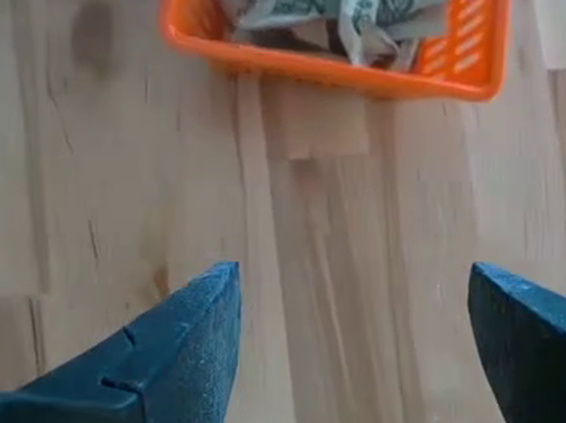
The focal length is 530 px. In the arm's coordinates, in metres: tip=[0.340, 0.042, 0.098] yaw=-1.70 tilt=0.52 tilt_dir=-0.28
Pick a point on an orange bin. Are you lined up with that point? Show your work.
Orange bin: at (460, 63)
Spot straight below the gripper: (313, 276)
Gap right in the image: about 0.049 m
Gap up in the image: about 0.077 m
Image right, in the arm's axes = (cos(yaw), sin(yaw)) = (cos(-1.70), sin(-1.70)) = (-0.129, -0.992)
Image up, in the arm's axes = (-sin(yaw), cos(yaw)) = (0.992, -0.129)
Move = gap right * image right + gap up * image up = 0.049 * (-0.129, -0.992) + 0.077 * (0.992, -0.129) = (0.070, -0.059) m
New position = tip + move = (0.340, 0.042) + (0.070, -0.059) = (0.410, -0.017) m
Length of the move = sqrt(0.070^2 + (-0.059)^2) = 0.092 m
Lined up (within 0.02 m)? 0.092 >= 0.02, so no
